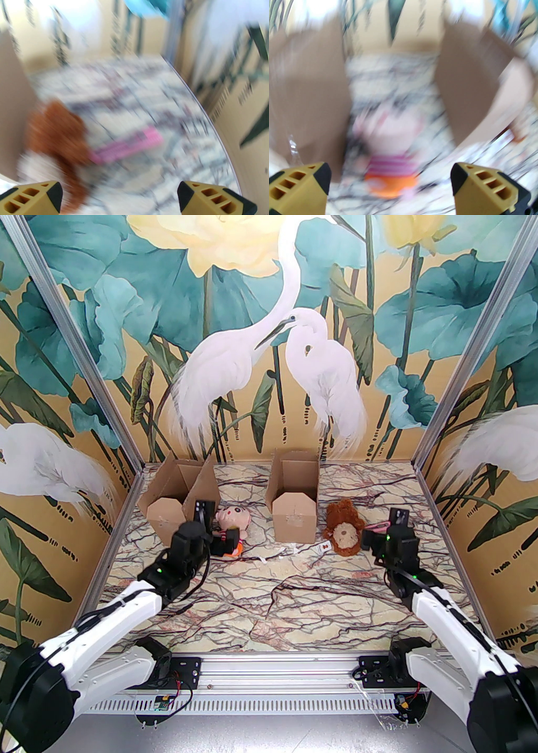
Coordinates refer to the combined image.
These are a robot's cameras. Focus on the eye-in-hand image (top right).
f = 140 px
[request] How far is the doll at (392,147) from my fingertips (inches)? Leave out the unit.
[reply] 4.4
